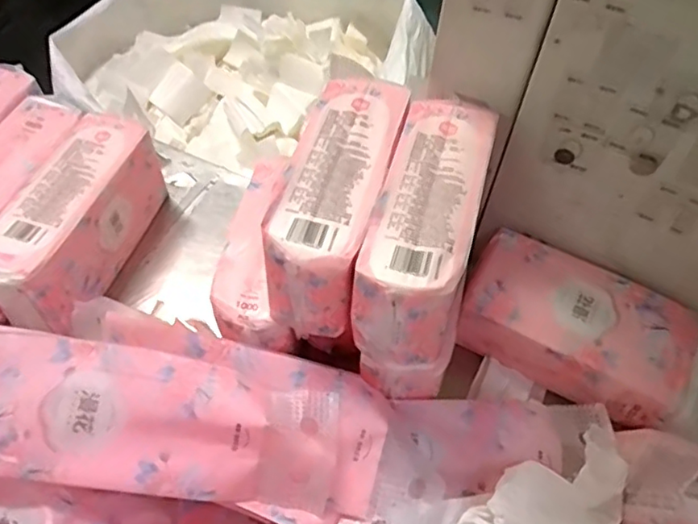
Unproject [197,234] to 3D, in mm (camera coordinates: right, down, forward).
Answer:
(-215, -39, 845)

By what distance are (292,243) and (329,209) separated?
48 millimetres

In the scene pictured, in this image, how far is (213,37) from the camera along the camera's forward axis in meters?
1.723

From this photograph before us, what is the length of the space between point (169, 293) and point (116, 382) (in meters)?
0.269

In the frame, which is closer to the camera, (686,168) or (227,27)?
(686,168)

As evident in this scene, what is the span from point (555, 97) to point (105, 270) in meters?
0.561

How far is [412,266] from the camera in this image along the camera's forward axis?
0.484m

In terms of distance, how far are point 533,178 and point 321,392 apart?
33.4cm

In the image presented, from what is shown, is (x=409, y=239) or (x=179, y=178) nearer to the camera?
(x=409, y=239)

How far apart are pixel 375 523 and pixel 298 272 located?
0.808ft

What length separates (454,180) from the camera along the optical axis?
21.37 inches

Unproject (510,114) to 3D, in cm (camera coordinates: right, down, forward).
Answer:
(16.9, -15.4, 62.5)

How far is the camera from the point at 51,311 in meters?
0.670

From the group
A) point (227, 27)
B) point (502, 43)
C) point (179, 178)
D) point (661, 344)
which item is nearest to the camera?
point (502, 43)

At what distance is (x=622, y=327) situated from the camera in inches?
25.50

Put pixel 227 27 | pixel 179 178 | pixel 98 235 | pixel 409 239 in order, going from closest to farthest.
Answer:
pixel 409 239 → pixel 98 235 → pixel 179 178 → pixel 227 27

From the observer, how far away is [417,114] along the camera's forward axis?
59.6cm

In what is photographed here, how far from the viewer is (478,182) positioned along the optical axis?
0.546 meters

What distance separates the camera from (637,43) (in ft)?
1.700

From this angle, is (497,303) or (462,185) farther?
(497,303)

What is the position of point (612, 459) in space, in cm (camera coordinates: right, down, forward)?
(24.1, 18.1, 54.8)

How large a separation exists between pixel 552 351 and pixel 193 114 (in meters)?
1.223

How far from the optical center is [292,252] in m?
0.499
